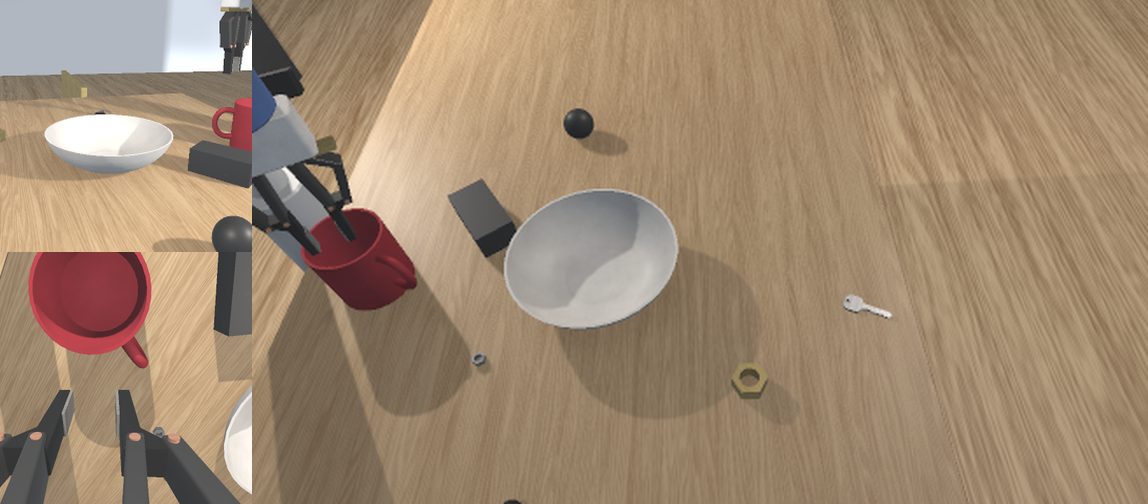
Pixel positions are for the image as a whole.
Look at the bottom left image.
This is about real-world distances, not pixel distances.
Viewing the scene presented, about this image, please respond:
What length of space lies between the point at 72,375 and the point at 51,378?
27 mm

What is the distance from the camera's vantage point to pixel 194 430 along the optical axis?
0.994 ft

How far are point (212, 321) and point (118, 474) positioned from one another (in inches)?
9.54

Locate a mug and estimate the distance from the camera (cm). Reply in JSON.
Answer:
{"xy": [92, 300], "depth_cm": 23.2}

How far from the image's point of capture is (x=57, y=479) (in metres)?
0.332

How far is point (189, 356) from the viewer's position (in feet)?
0.865

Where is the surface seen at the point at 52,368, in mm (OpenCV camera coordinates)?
(-89, -11, 263)

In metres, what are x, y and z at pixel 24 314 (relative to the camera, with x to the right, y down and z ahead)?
(-0.113, -0.071, 0.238)

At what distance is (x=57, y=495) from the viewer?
0.345 metres

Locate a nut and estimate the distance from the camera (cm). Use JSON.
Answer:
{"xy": [157, 430], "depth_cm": 29.3}

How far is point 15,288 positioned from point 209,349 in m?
0.222

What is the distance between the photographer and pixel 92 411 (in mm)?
288

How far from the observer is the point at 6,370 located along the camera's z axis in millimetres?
262

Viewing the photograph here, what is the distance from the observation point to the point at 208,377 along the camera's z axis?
0.274 meters

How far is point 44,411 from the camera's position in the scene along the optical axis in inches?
11.27
